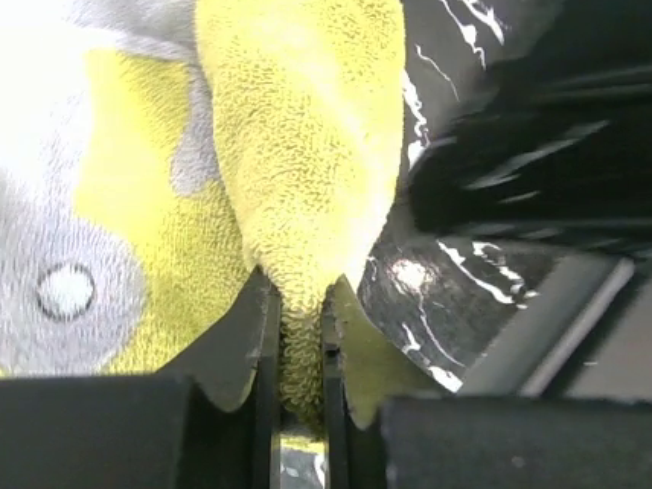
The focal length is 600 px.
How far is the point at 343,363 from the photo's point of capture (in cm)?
8.9

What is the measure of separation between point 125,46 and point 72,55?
0.015 m

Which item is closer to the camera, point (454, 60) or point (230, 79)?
point (230, 79)

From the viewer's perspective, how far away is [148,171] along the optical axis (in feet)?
0.553

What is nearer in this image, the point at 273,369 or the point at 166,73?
the point at 273,369

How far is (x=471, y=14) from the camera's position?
0.770 feet

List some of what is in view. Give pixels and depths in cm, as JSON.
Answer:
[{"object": "soft pale yellow cloth towel", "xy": [299, 99], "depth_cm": 14.4}]

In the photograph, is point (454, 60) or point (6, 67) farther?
point (454, 60)

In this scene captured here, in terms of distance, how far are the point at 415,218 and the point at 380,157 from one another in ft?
0.220

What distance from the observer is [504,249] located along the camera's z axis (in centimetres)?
24.0

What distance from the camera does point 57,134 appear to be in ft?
0.525

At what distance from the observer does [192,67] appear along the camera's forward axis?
0.176m

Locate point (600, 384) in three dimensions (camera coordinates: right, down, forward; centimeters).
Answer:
(12.0, 6.1, 26.5)

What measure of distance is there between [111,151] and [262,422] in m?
0.108

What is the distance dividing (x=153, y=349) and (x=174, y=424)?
0.129 meters

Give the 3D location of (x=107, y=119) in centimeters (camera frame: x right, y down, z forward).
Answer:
(-6.2, -3.5, 16.5)

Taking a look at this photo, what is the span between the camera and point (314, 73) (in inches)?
5.89

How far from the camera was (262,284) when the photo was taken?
0.423 feet
